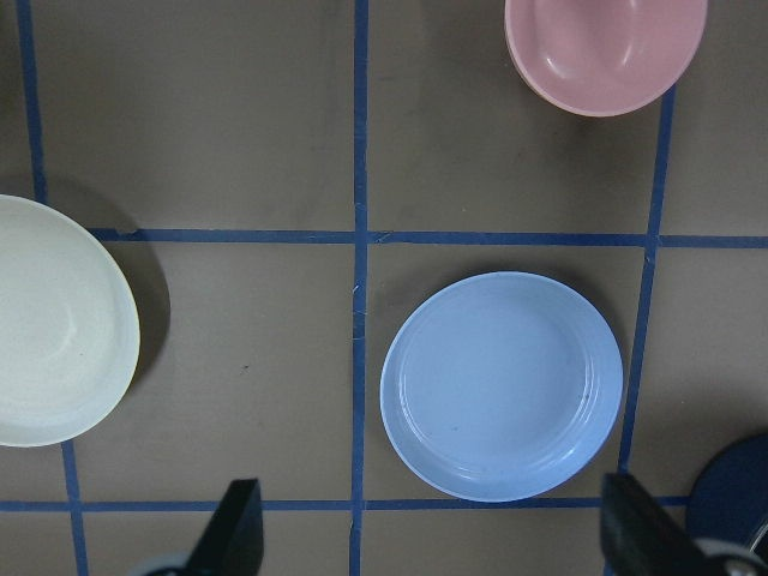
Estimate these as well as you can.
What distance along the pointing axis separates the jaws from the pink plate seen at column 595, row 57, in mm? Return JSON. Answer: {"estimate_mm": 278}
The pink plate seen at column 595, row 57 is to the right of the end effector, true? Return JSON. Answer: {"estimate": true}
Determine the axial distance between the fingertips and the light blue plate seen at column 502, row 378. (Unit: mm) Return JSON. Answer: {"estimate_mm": 312}
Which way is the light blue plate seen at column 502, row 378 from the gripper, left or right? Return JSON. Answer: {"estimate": "right"}
